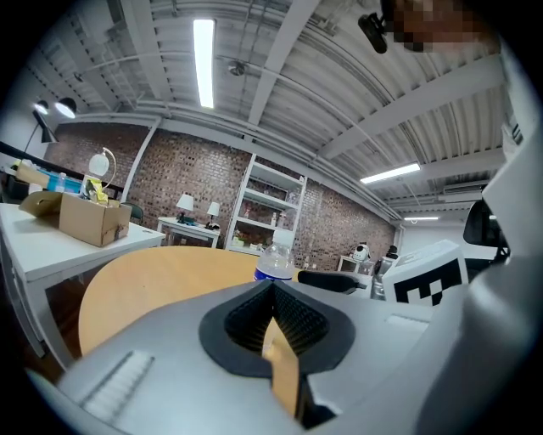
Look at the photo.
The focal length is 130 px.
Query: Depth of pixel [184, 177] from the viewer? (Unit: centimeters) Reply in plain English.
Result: Pixel [184, 177] appears at a camera distance of 203.4 cm.
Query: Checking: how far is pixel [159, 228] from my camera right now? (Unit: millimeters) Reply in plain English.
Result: From the lens, pixel [159, 228] is about 1287 mm away.
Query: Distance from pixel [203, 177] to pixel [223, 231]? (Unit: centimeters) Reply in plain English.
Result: Pixel [223, 231] and pixel [203, 177] are 107.7 cm apart.
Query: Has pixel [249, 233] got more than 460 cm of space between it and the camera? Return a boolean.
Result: False
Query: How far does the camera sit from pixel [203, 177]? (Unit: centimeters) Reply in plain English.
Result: The camera is separated from pixel [203, 177] by 214.3 cm.
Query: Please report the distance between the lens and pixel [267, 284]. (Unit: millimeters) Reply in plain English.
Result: Pixel [267, 284] has a depth from the camera of 99 mm.
